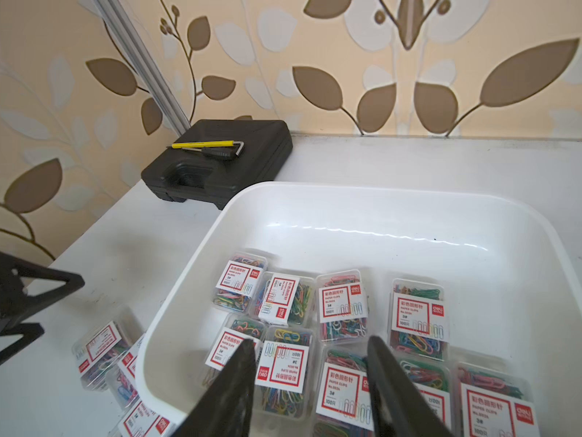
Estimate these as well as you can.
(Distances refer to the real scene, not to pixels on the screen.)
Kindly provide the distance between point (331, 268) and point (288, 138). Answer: My estimate is 28.0 centimeters.
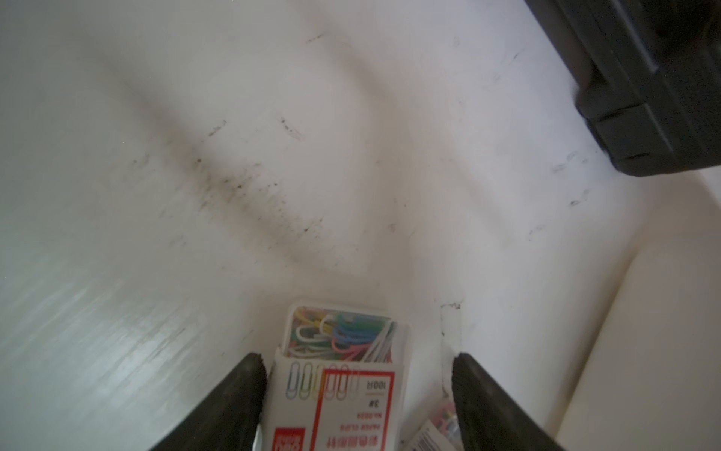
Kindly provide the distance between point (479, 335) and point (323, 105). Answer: My estimate is 13.7 centimeters.
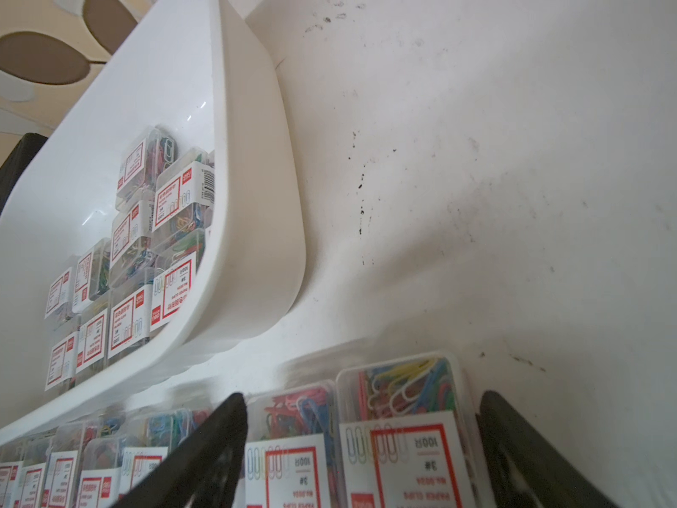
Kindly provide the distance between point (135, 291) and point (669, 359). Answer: My estimate is 29.8 centimeters.
